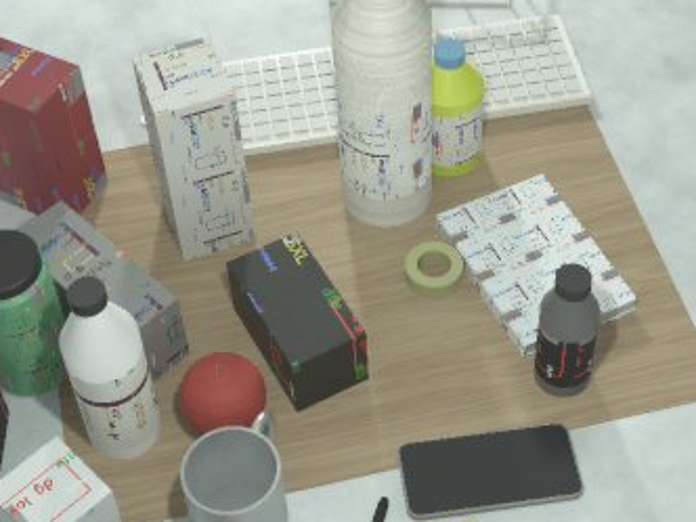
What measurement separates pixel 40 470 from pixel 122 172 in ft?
1.41

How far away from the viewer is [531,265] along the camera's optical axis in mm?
1332

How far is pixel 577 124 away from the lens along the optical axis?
146.5 cm

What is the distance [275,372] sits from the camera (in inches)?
50.29

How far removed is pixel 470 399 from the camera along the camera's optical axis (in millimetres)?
1265

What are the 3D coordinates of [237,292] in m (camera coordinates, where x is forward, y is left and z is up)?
(1.287, 0.098, -0.028)

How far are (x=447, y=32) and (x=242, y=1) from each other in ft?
0.79

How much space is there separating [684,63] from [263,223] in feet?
1.59

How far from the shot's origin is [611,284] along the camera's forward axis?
131.5 cm

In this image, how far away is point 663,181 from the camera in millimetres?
1413

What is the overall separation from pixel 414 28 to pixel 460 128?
18.7cm

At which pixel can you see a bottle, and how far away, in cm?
[110, 372], 114.2 cm

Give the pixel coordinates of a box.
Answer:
[32,126]

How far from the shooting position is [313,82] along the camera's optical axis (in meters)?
1.49

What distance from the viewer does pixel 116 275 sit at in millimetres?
1259

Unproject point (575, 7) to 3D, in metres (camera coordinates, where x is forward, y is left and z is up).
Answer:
(1.576, -0.252, 0.280)
